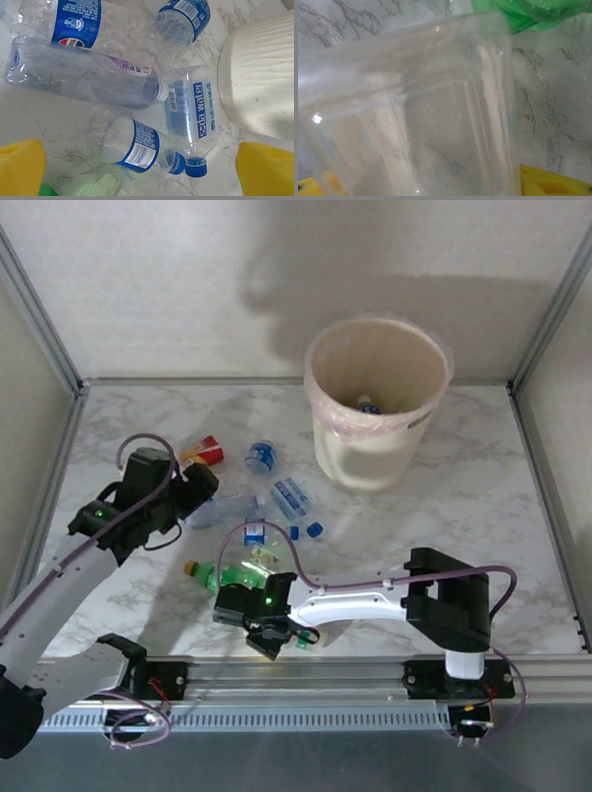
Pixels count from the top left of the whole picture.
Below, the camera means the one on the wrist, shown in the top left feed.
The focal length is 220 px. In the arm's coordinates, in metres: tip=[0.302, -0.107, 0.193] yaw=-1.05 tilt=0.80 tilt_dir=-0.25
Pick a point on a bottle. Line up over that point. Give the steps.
Bottle: at (191, 111)
Where the gripper would land: (45, 112)
Error right in the image ≈ 0.171 m
Error up in the image ≈ -0.002 m
Image right, in the arm's axes = (cos(yaw), sin(yaw)) = (cos(-1.05), sin(-1.05)) = (0.498, -0.867)
Image up, in the arm's axes = (-sin(yaw), cos(yaw)) = (0.867, 0.498)
Move = error right × image right + error up × image up = 0.171 × (0.498, -0.867) + (-0.002) × (0.867, 0.498) = (0.083, -0.149) m
New position = tip + move = (0.302, -0.107) + (0.083, -0.149) = (0.385, -0.256) m
Distance to move = √(0.083² + (-0.149)²) = 0.171 m
Lined up already (within 0.02 m)? 0.171 ≥ 0.02, so no
